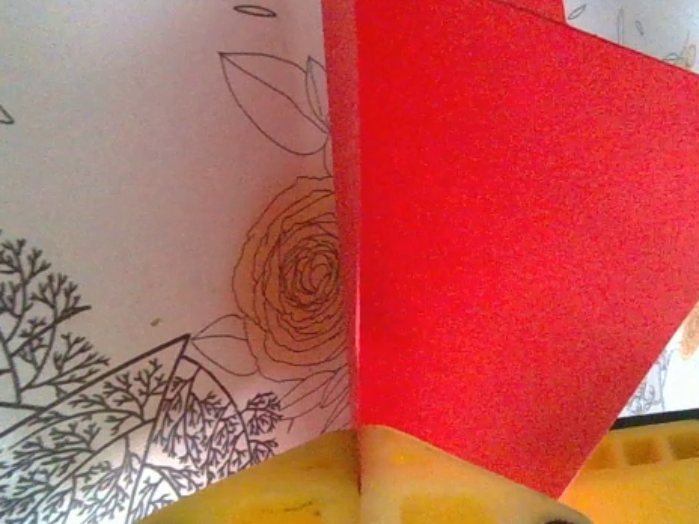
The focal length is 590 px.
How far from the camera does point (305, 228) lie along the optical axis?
11.0 cm

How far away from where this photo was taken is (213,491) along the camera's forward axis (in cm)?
7.3

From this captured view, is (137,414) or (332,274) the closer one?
(137,414)

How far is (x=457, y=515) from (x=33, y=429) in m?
0.060

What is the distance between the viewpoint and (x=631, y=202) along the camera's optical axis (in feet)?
0.369

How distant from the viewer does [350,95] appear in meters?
0.101

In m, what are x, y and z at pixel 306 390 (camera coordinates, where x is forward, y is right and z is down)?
(0.120, -0.009, 0.026)

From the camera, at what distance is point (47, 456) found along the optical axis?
8.7cm

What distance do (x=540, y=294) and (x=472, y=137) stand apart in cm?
3.4

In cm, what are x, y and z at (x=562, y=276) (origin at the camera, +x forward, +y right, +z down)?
(11.6, 4.2, 0.3)

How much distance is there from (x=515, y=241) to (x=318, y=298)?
0.040 m

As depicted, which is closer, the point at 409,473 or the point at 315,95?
the point at 409,473

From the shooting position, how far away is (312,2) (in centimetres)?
10.0

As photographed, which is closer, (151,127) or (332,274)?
(151,127)

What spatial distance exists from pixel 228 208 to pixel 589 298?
73mm

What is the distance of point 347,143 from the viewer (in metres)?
0.105

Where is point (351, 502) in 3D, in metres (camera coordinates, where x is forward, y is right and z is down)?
(0.069, 0.000, 0.028)

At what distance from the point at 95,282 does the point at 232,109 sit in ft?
0.112

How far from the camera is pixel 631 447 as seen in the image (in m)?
0.152

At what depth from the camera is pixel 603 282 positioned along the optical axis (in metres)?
0.116

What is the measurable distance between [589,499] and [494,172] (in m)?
0.086
